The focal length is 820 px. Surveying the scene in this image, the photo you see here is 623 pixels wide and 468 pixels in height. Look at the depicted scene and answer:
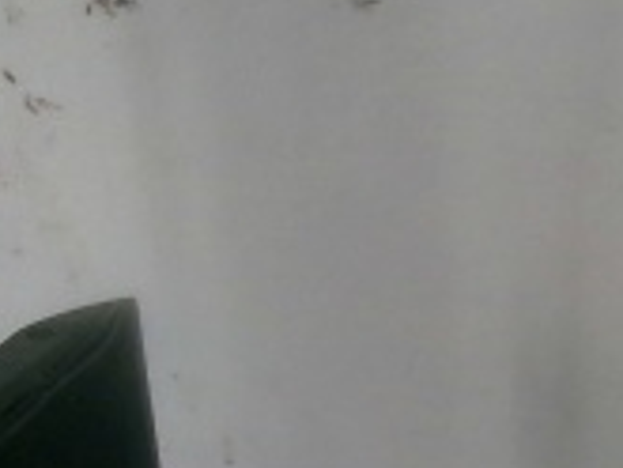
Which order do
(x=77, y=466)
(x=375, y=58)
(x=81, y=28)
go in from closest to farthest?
(x=77, y=466), (x=375, y=58), (x=81, y=28)

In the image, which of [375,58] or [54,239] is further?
[54,239]

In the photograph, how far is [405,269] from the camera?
0.230m

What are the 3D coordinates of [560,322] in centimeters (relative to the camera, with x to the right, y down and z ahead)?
(7.0, 2.5, 22.2)

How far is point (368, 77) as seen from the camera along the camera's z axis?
220 mm

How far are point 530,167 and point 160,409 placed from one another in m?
0.138

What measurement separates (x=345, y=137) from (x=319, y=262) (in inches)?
1.44

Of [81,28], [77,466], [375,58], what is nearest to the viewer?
[77,466]

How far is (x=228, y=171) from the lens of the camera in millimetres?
238

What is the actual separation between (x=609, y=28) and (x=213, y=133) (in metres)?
0.109

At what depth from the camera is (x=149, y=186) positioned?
0.246 m

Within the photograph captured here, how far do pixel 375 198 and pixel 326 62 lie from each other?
0.038 m

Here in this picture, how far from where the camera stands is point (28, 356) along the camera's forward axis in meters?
0.086

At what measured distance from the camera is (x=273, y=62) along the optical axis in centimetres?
22.7

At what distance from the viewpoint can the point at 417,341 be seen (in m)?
0.235

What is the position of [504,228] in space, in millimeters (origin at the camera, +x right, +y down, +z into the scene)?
(53, -2, 220)

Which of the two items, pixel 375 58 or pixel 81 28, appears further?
pixel 81 28

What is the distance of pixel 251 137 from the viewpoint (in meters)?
0.234

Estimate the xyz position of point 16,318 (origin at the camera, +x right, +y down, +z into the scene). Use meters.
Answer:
(-0.090, 0.027, 0.270)

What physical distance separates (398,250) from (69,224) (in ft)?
0.323

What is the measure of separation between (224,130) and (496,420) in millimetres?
114

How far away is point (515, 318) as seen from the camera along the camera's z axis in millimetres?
225

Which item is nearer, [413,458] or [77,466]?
[77,466]
